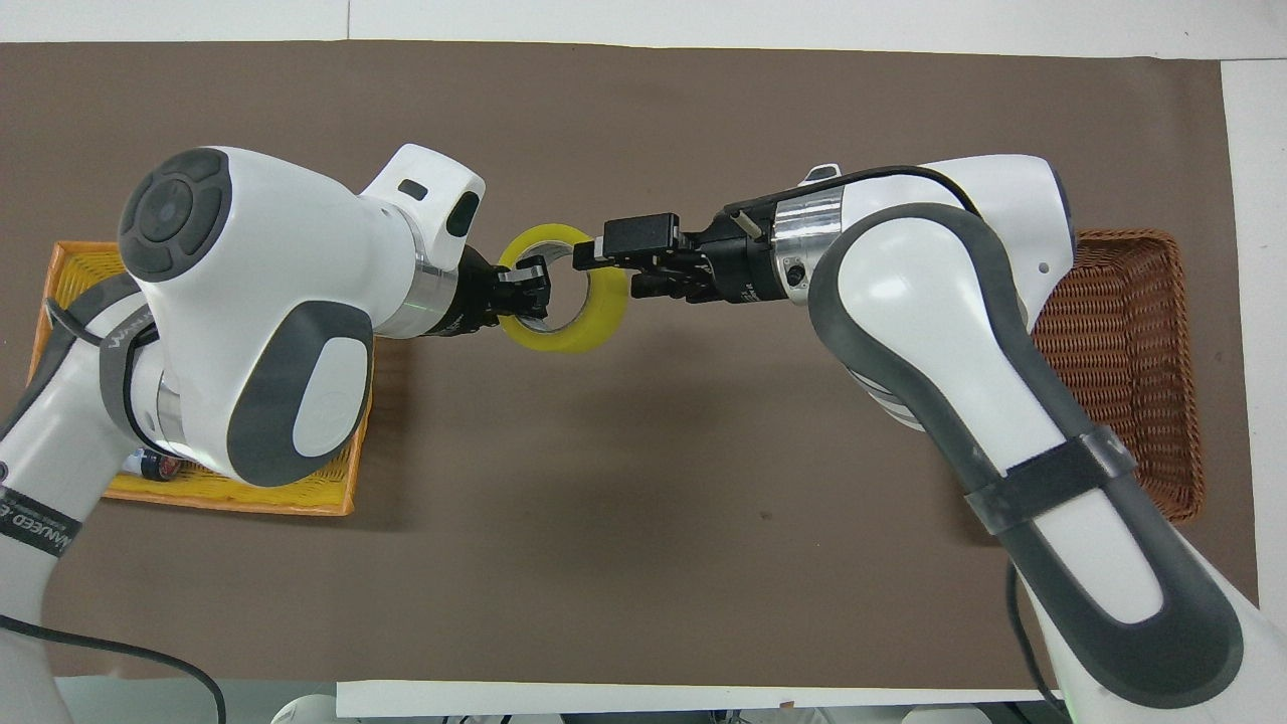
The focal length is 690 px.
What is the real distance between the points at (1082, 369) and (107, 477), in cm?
96.0
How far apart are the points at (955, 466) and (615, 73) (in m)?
0.721
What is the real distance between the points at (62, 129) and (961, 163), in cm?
106.0
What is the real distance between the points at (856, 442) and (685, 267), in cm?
41.6
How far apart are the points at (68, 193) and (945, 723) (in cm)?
130.4
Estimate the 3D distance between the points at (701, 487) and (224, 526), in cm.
57.4
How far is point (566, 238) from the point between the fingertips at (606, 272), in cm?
4.5
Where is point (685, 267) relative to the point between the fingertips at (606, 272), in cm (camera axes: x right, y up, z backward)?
6.5, -0.5, 6.3
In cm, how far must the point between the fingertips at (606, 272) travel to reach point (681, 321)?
26.3
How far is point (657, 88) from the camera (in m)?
0.879
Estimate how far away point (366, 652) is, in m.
0.818
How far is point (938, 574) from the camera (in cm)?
83.7
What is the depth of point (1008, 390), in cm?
31.3
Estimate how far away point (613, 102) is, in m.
0.882
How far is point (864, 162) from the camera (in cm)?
87.7
